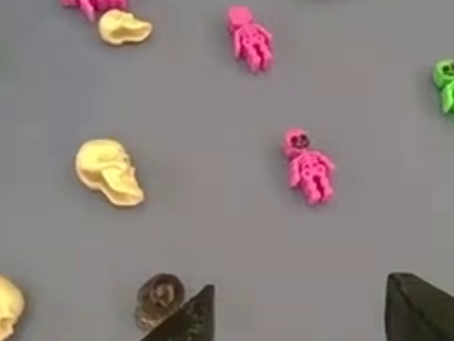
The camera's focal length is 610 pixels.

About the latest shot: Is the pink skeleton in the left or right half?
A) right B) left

A)

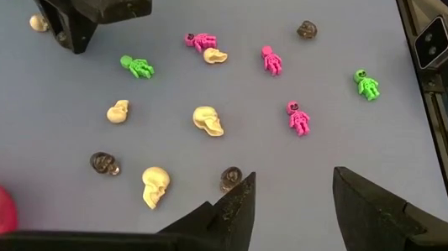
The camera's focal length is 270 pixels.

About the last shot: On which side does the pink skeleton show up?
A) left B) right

B)

